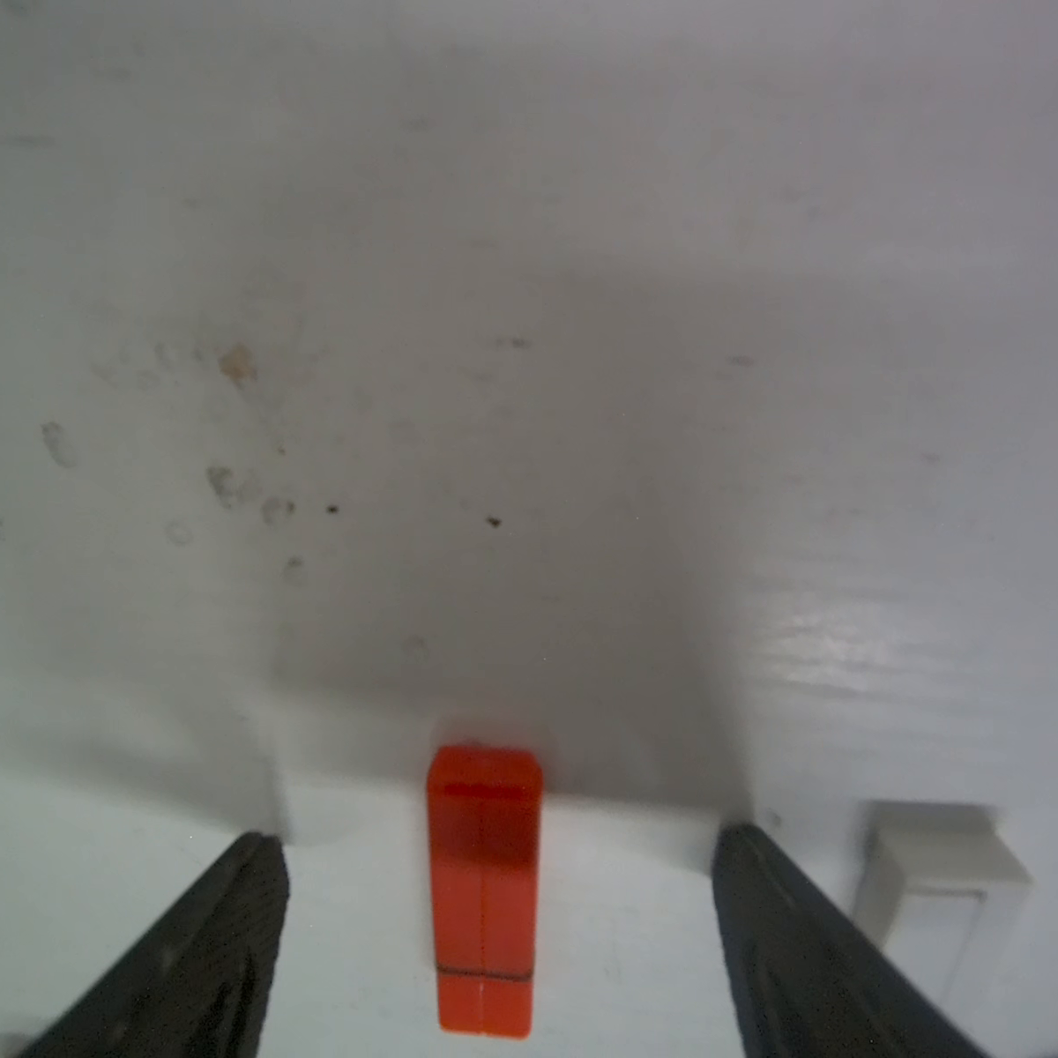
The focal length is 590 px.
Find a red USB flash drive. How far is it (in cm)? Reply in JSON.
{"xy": [483, 898], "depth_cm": 9.2}
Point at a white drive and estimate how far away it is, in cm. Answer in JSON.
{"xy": [941, 870], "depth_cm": 8.4}
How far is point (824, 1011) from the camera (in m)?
0.066
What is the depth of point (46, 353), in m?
0.069
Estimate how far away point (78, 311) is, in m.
0.067
